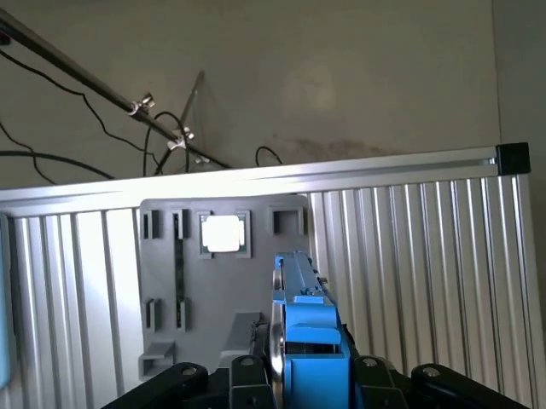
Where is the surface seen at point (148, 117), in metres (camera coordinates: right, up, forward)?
(-0.242, 0.179, 0.655)

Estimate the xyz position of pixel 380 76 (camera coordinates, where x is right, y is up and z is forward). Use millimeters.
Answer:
(411, 505, 1273)

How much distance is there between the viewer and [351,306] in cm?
42.4

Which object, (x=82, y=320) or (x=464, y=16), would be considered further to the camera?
(x=464, y=16)

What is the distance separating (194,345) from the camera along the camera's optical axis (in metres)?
0.416

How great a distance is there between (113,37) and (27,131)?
48.7 cm

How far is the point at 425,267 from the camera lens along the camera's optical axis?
1.391 feet

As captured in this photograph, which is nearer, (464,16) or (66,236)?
(66,236)

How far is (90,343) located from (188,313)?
133 millimetres

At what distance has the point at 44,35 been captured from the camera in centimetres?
127.4

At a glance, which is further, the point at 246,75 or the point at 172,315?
the point at 246,75

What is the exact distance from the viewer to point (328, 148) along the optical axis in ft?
4.139

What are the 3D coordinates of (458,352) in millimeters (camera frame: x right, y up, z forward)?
(237, -183, 422)

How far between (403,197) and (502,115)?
1140mm

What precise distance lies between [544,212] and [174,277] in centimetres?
120.5

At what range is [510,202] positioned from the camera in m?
0.423

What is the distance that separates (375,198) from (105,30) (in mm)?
1327

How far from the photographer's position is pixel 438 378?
100 mm

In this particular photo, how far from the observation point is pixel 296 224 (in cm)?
41.3

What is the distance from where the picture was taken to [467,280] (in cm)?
42.1

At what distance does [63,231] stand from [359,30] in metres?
1.267
